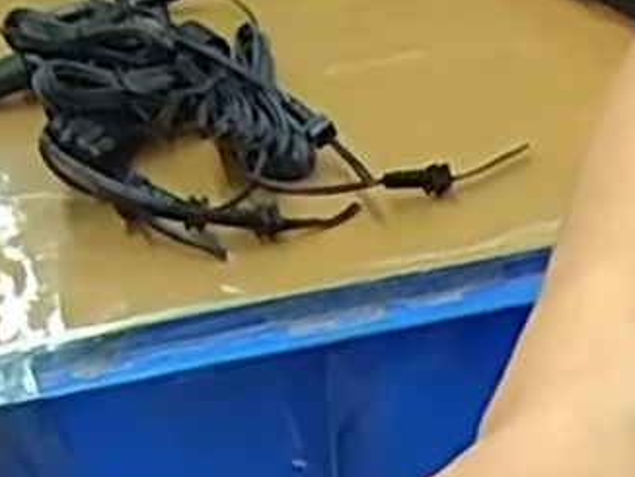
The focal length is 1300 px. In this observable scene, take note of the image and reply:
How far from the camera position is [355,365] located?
42.3 cm

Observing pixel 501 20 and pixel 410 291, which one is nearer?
pixel 410 291

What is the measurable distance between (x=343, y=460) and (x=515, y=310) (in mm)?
87

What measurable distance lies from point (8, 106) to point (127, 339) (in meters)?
0.156

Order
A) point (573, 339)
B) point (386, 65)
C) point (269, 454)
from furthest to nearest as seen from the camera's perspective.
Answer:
point (386, 65)
point (269, 454)
point (573, 339)

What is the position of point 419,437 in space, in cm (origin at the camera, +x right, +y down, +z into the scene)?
(3.6, 7.1, 46.0)

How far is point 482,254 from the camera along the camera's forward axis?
16.64 inches

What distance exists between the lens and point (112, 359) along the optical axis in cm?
40.3

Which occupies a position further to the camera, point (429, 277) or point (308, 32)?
point (308, 32)

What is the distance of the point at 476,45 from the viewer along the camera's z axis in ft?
1.815

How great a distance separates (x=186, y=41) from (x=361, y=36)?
89 millimetres

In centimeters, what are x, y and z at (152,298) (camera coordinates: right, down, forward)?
(-5.2, 1.9, 40.7)

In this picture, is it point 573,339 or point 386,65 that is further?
point 386,65

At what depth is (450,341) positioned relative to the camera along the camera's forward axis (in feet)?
1.398

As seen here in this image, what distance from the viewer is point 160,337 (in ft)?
1.330

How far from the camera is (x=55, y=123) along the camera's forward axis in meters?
0.444

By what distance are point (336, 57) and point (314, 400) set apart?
0.556ft

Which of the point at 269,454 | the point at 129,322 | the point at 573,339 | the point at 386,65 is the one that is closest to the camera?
the point at 573,339

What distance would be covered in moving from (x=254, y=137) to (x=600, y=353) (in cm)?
21.2

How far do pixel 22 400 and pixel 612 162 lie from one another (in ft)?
0.624

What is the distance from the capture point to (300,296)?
410mm

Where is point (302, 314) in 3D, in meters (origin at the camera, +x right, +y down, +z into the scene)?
(-0.005, 0.024, 0.410)

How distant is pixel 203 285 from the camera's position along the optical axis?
0.414 m
